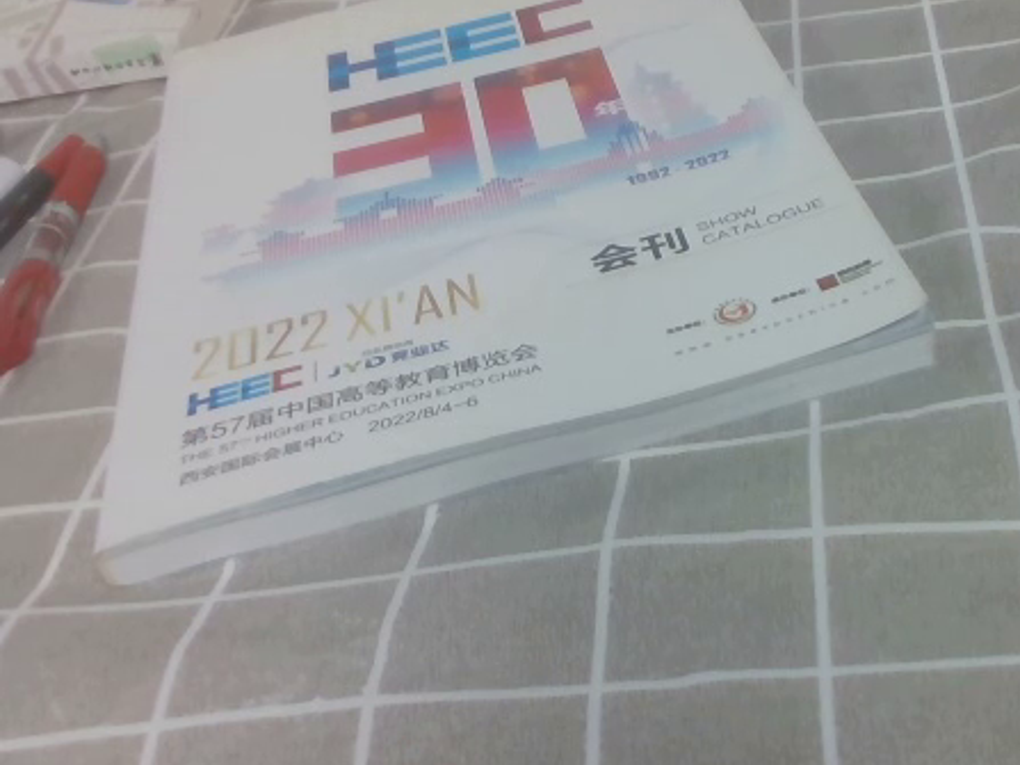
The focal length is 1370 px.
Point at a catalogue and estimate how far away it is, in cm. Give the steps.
Location: (482, 215)
Endpoints: (131, 327), (822, 137)
Apparent size = √((822 − 131)² + (327 − 137)²) = 717 px
Real size ≈ 20.2 cm
Distance = focal length × real size ÷ apparent size = 1370 × 20.2 ÷ 717 = 38.6 cm
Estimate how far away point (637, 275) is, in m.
0.36
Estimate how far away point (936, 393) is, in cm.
33.0
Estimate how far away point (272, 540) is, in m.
0.33
